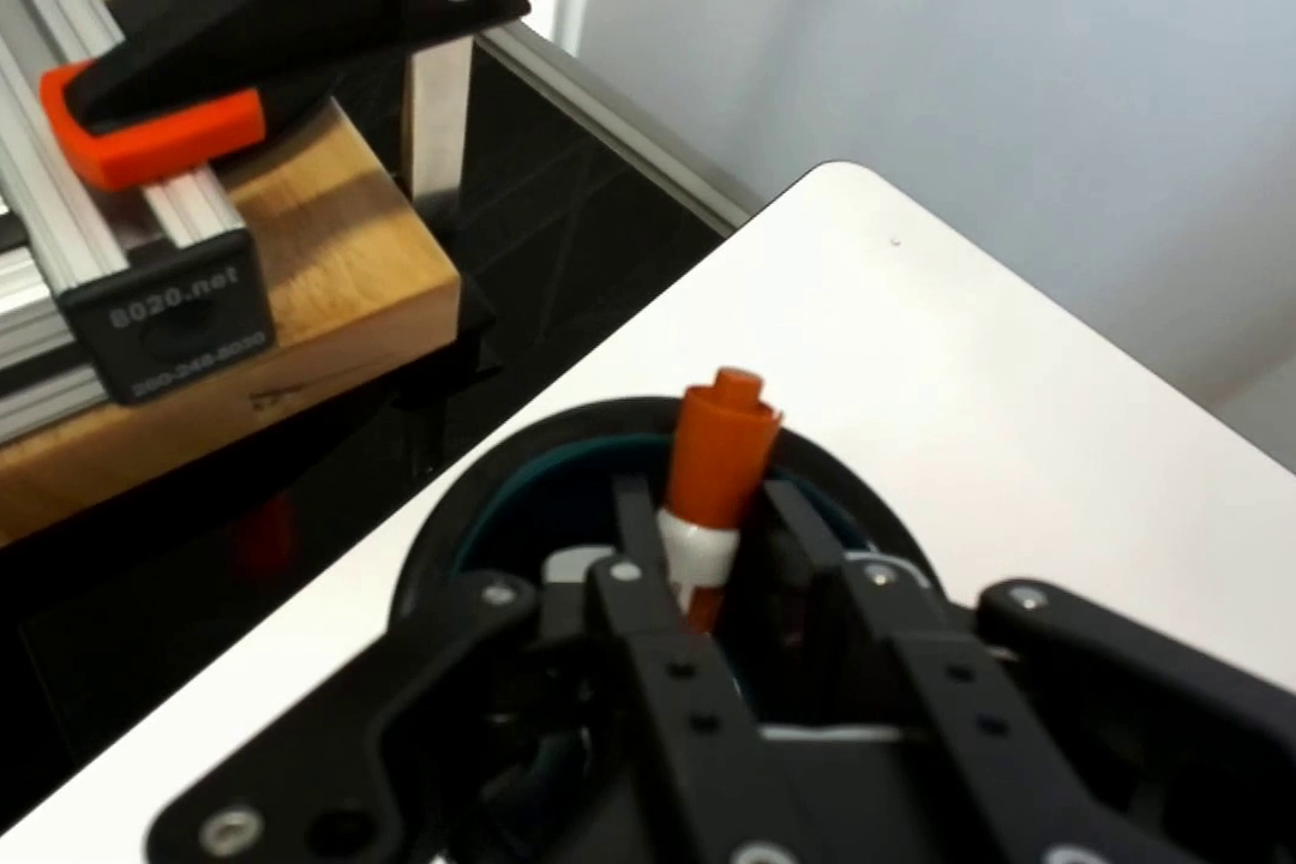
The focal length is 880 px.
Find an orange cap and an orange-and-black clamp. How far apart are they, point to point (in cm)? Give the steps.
Orange cap: at (729, 424), depth ~ 16.2 cm
Orange-and-black clamp: at (222, 67), depth ~ 17.5 cm
Offset across the image ~ 12.1 cm
Depth offset = 17.5 - 16.2 = 1.3 cm
Total distance = sqrt(offset across the image**2 + depth offset**2) = sqrt(12.1**2 + 1.3**2) = 12.2 cm
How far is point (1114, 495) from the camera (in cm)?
29.4
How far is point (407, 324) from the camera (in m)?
0.229
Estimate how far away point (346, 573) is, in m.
0.247
